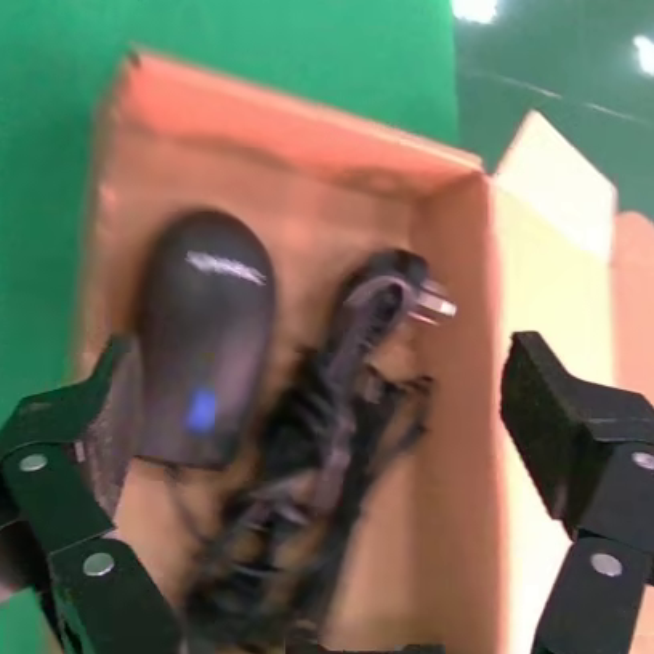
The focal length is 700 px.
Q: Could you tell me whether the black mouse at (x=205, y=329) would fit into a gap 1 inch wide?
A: no
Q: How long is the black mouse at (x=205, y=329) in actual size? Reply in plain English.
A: End to end, the black mouse at (x=205, y=329) spans about 3.7 inches.
